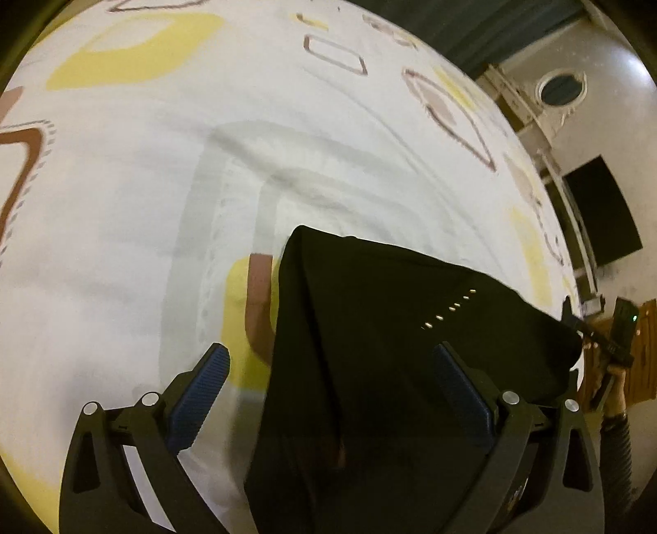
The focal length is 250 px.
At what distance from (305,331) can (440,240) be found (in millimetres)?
154

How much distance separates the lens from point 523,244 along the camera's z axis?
342 mm

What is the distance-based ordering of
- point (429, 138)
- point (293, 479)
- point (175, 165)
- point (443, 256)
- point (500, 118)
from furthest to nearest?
point (500, 118)
point (429, 138)
point (443, 256)
point (175, 165)
point (293, 479)

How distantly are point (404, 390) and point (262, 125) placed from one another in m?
0.209

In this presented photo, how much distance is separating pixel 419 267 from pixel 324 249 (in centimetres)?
7.6

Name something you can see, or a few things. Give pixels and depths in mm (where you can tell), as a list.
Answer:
- oval mirror (563, 88)
- black pants (389, 369): 136 mm
- dark screen (599, 214)
- patterned bedsheet (164, 185): 119 mm

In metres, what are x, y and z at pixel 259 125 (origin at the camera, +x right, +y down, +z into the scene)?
(-0.054, -0.113, 0.164)

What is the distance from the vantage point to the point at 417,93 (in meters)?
0.348

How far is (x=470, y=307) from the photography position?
0.623 feet

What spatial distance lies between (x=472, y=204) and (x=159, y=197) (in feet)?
1.064

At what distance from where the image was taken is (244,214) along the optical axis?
0.138 meters

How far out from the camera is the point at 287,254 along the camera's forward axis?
141 mm

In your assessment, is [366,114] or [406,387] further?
[366,114]

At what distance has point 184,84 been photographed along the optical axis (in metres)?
0.145

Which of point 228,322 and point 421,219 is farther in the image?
point 421,219

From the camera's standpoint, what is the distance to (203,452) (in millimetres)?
87

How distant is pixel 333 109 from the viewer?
0.211 metres

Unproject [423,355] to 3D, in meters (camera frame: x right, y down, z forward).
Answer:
(0.061, 0.053, 0.150)
